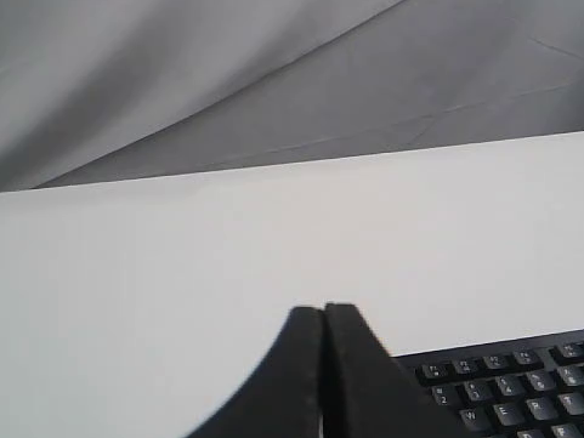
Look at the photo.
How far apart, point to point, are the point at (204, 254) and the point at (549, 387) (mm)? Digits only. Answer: 291
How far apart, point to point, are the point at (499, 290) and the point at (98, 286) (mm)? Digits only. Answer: 311
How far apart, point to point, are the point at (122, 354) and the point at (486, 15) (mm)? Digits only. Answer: 822
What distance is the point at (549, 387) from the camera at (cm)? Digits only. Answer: 33.4
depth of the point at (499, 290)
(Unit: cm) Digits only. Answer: 44.4
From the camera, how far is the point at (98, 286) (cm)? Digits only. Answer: 48.4
